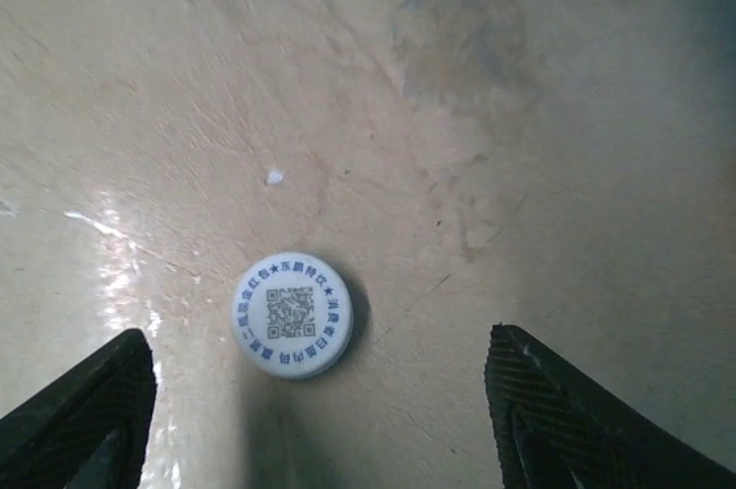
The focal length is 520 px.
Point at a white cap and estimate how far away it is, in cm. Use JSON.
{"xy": [293, 313], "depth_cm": 12.6}
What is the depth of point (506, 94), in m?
0.153
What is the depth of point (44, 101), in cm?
16.0
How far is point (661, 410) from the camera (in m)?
0.123
